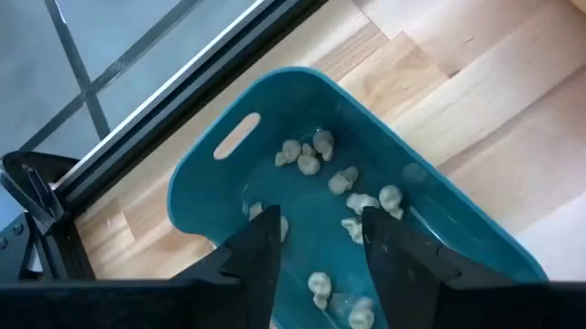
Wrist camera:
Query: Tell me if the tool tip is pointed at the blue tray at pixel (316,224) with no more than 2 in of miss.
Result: Yes.
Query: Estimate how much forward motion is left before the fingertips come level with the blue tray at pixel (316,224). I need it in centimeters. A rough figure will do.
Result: That'd be 6 cm.
